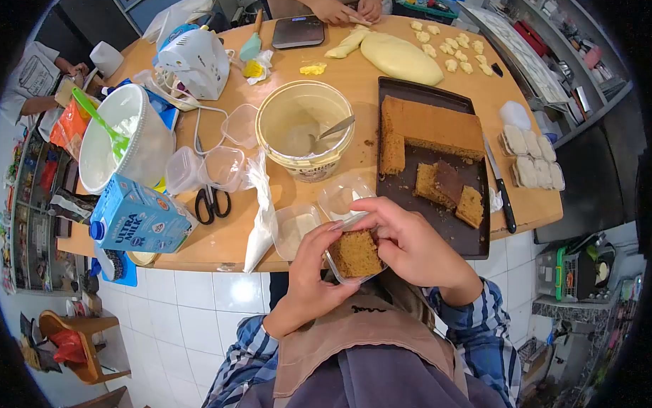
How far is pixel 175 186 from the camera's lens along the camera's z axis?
324 millimetres

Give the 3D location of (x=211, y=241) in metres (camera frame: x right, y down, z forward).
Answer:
(-0.212, 0.070, 0.361)

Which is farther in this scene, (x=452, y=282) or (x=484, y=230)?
(x=484, y=230)

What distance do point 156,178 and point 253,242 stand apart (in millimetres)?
252

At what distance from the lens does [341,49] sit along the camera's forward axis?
1.400ft

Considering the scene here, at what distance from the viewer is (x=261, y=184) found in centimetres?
33.1

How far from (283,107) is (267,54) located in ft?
0.81

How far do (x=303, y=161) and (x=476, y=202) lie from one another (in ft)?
1.07

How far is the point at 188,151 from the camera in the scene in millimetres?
333

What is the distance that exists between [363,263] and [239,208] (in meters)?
0.24

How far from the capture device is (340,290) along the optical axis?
0.25 meters

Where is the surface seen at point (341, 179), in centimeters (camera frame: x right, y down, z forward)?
(2.7, -4.3, 37.7)

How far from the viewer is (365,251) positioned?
0.24 m

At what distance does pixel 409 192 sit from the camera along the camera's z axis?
0.37 metres

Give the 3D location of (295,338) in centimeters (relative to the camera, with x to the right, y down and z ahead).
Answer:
(-3.9, 17.8, 24.7)

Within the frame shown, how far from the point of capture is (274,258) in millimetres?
358

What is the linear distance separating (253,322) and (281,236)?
0.515ft

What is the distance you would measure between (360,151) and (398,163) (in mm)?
79

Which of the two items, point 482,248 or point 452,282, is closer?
point 452,282

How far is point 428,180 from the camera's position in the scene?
0.35 m
